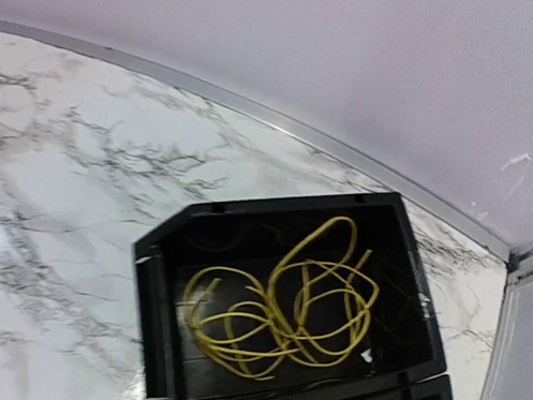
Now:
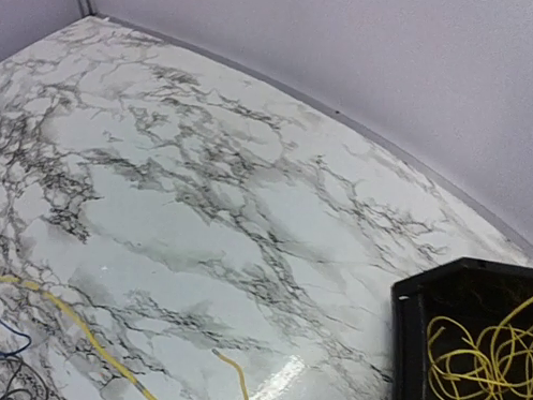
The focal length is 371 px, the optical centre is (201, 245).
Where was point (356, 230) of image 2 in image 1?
[107, 183]
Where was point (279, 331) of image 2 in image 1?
[30, 319]
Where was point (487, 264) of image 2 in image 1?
[230, 205]
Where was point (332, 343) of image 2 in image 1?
[85, 321]
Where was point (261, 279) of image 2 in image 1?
[8, 265]
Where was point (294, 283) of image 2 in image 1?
[41, 262]
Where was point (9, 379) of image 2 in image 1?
out of view
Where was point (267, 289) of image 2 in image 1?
[15, 274]
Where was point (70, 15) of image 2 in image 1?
out of view
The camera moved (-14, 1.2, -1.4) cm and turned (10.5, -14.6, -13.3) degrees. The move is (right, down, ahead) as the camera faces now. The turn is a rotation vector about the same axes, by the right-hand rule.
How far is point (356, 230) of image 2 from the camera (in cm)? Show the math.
In image 1: (107, 183)
Lens distortion: too large to triangulate
Estimated depth ≈ 33.2 cm
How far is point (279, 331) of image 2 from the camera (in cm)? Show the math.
In image 1: (30, 319)
Lens distortion: too large to triangulate
Estimated depth ≈ 28.6 cm
